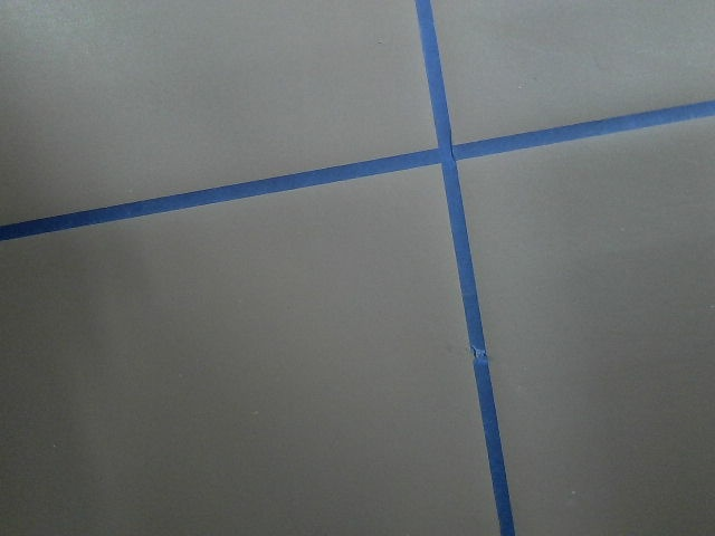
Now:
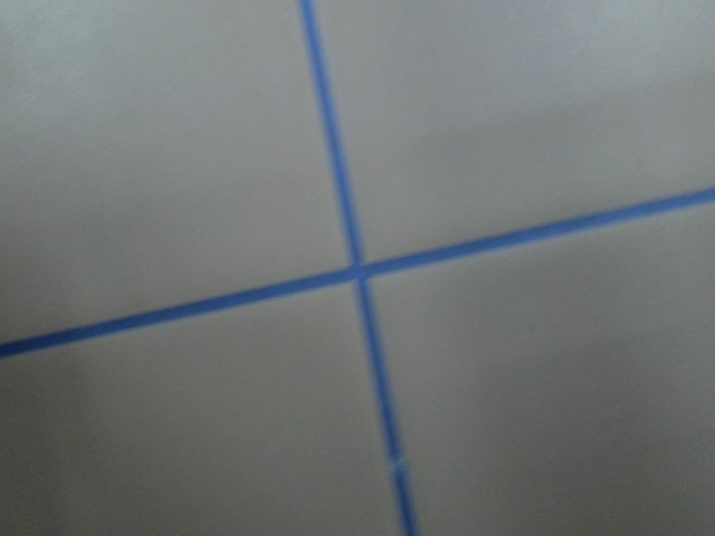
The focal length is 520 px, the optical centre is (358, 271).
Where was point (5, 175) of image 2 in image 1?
[67, 34]
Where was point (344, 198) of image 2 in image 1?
[434, 73]
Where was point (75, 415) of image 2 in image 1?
[139, 294]
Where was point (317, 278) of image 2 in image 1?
[401, 160]
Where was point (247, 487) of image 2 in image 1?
[317, 375]
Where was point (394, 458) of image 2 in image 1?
[472, 352]
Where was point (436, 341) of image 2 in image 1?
[523, 232]
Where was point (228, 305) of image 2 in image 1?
[304, 184]
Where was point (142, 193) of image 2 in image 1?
[215, 59]
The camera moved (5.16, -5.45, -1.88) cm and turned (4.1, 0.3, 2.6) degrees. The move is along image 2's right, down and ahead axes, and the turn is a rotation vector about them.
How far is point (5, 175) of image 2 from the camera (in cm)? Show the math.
Match in image 1: (67, 34)
Lens distortion: small
With the camera's turn undone = (67, 34) rotated by (-4.1, -0.3, -2.6) degrees = (62, 90)
Parallax in y = 90 - 175 = -85 px
Pixels from centre = 90 - 271 = -181 px
Depth = (focal length · move down - pixels from centre · move ahead) / parallax = (520 · (-5.45) - (-181) · (-1.88)) / (-85) = (-2834 - 340.28) / (-85) = -3174.28 / (-85) = 37.3 cm
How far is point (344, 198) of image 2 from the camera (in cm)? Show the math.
Match in image 1: (434, 73)
Lens distortion: small
With the camera's turn undone = (434, 73) rotated by (-4.1, -0.3, -2.6) degrees = (421, 112)
Parallax in y = 112 - 198 = -86 px
Pixels from centre = 112 - 271 = -159 px
Depth = (focal length · move down - pixels from centre · move ahead) / parallax = (520 · (-5.45) - (-159) · (-1.88)) / (-86) = (-2834 - 298.92) / (-86) = -3132.92 / (-86) = 36.4 cm
